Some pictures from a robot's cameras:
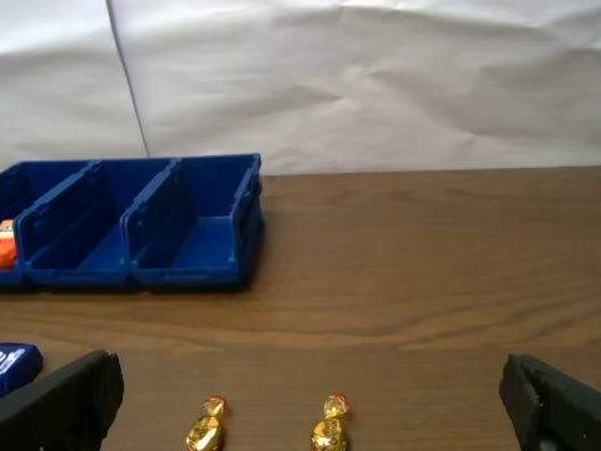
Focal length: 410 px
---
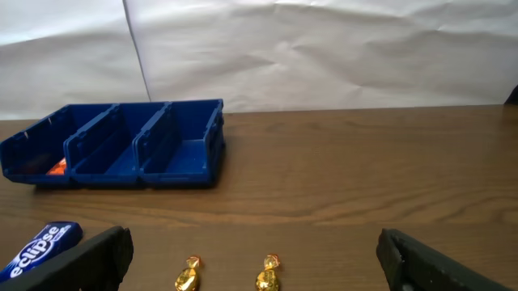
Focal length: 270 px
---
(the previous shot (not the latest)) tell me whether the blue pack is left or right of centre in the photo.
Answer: left
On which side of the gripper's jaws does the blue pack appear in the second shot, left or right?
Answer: left
